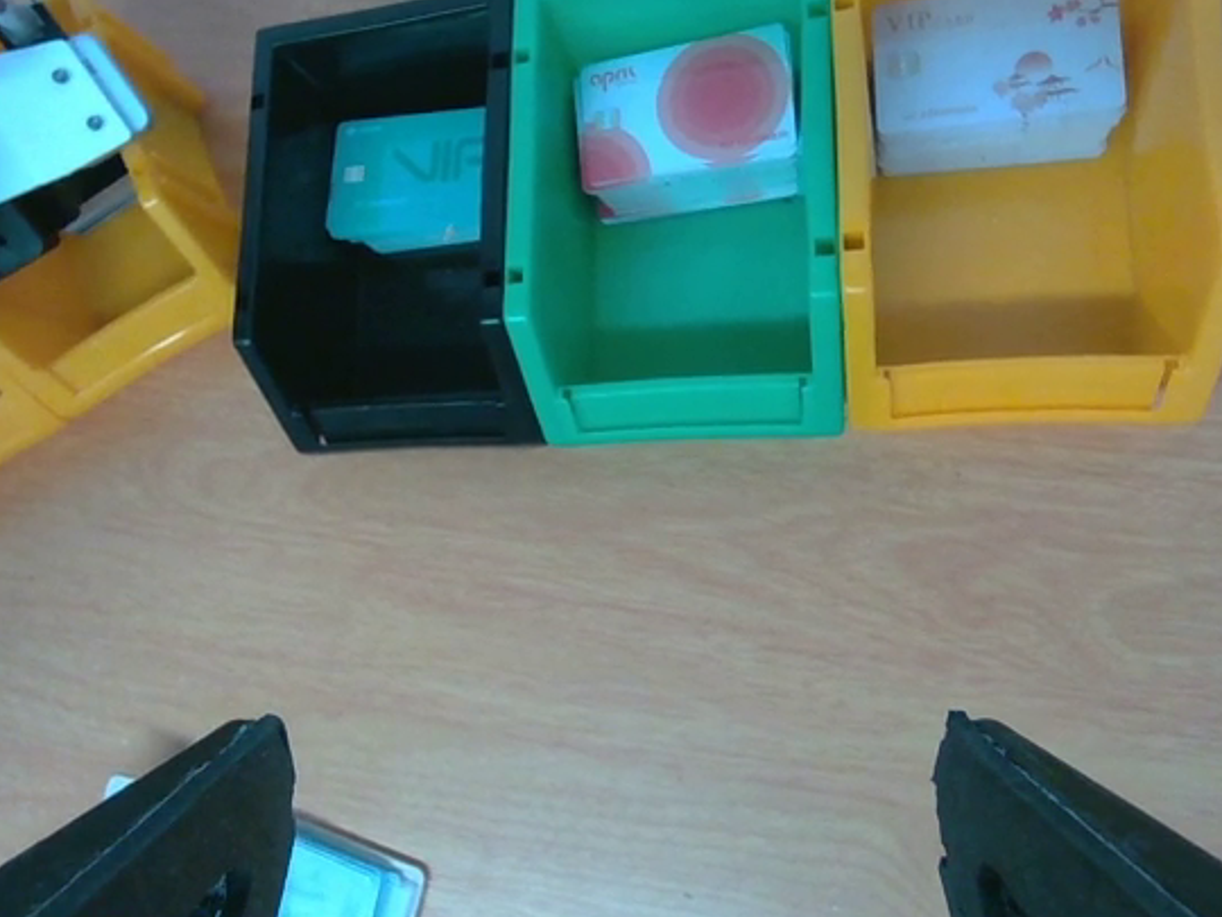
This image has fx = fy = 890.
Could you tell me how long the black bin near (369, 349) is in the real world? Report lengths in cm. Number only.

18.2

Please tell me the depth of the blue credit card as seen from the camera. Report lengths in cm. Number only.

40.6

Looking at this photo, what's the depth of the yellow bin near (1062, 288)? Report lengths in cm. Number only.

34.9

